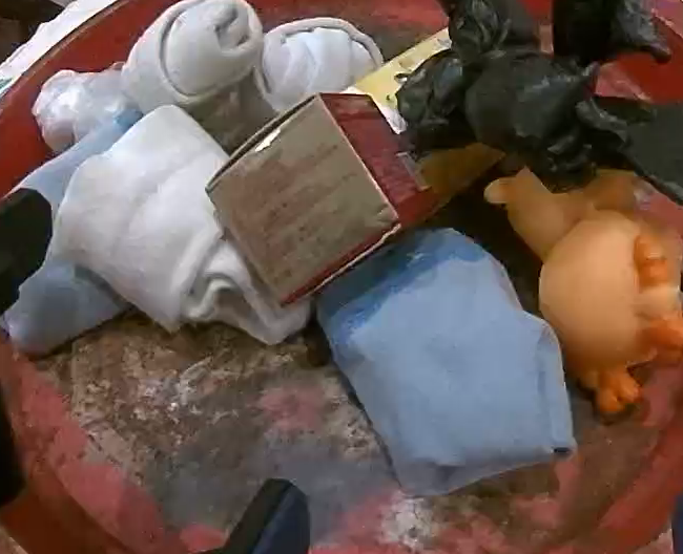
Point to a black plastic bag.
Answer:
(530,92)

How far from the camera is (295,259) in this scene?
17.2cm

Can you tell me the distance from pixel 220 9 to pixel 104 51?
0.128 metres

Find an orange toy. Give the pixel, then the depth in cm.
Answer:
(615,280), 15.7 cm

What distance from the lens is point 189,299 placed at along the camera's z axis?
19.0 cm

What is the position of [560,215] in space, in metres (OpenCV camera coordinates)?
(0.064, -0.019, 0.181)

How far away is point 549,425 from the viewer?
14.8 centimetres

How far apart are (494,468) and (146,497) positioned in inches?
4.28

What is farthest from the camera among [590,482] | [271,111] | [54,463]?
[271,111]

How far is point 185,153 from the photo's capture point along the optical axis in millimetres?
197

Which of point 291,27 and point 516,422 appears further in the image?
point 291,27

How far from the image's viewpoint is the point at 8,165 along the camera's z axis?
25.8 centimetres

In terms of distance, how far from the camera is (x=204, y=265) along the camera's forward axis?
18.5cm

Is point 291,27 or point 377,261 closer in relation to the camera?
point 377,261

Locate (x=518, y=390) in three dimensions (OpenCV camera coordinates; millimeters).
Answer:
(43, 28, 151)

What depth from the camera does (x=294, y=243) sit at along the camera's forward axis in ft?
0.561

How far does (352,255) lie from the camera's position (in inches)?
6.58

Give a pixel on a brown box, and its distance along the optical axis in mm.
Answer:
[305,209], 167 mm

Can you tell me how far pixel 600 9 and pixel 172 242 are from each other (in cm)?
13.8

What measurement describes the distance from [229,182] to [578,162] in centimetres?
9.4
